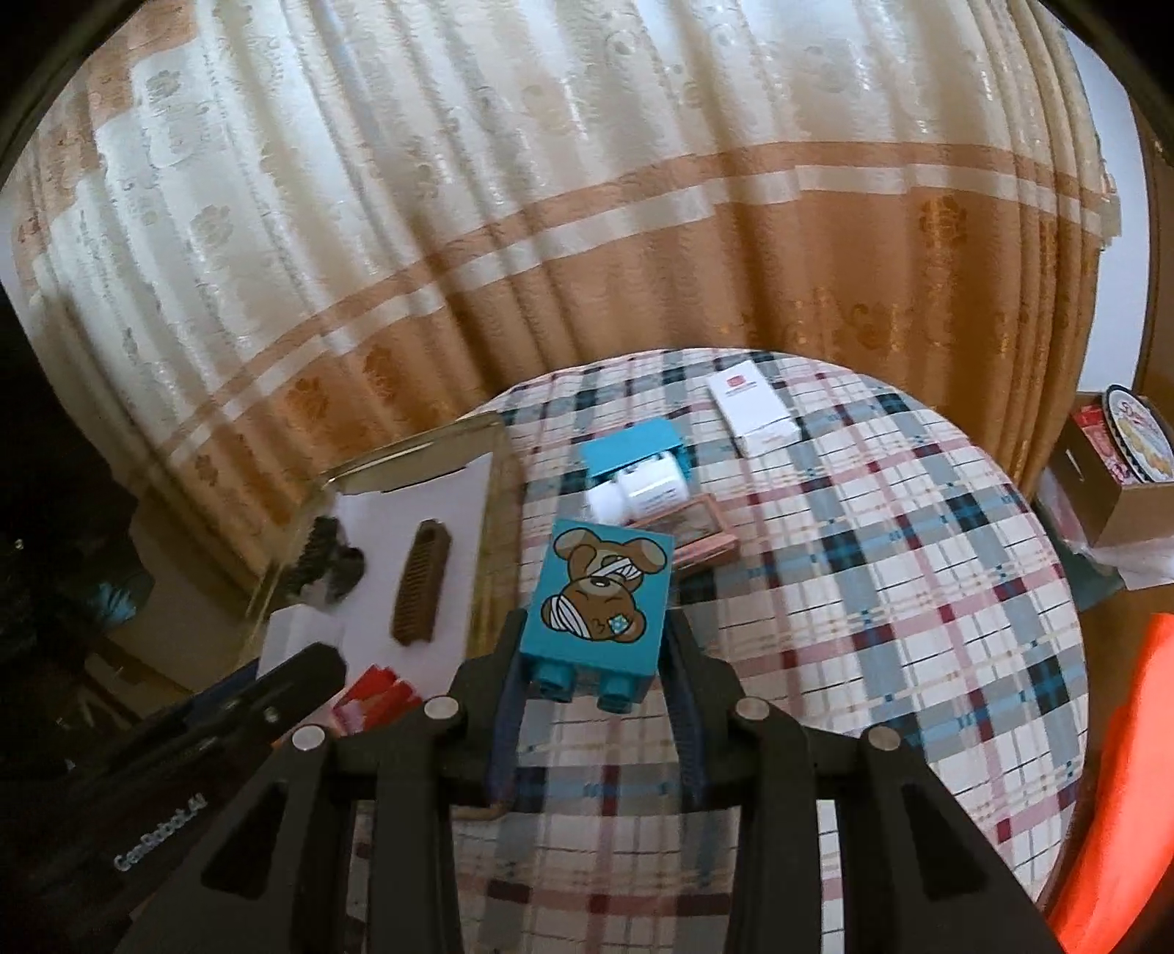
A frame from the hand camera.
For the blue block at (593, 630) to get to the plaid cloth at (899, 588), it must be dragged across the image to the right.
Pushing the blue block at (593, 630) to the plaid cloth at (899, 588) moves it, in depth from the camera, farther
